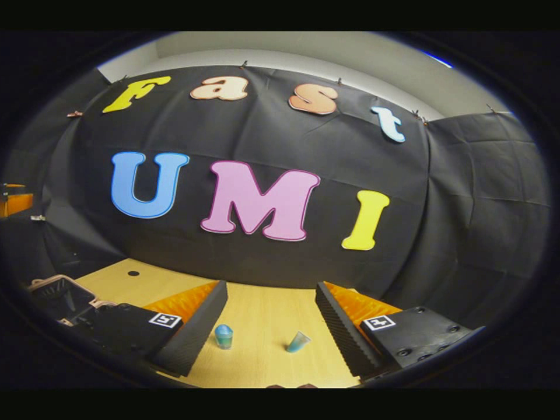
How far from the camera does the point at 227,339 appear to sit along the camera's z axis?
27.7 cm

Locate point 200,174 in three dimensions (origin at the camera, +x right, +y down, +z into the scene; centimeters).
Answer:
(-27.0, -14.5, 55.0)

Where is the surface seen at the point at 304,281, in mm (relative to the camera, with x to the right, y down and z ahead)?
(107, 342, 691)

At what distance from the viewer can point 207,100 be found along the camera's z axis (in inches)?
20.06

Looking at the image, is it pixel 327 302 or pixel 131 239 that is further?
pixel 131 239

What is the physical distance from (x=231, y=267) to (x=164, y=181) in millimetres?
457

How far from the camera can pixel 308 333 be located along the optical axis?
1.396ft

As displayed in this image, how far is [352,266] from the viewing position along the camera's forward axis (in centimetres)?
70.4

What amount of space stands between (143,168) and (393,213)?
3.559 feet

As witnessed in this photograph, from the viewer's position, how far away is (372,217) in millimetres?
671

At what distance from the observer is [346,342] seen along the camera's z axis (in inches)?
2.39

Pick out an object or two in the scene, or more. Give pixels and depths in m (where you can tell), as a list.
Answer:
- suitcase (60, 291)
- wooden table (259, 315): 0.505 m
- capped bottle (223, 336): 0.271 m
- tilted tube (297, 342): 0.300 m

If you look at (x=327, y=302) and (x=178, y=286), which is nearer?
(x=327, y=302)

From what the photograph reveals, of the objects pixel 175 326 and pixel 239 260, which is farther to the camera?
pixel 239 260

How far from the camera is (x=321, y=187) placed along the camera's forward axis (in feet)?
2.033

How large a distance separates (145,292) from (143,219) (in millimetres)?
338

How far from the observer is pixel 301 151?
0.590 metres

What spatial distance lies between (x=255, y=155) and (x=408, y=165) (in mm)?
738
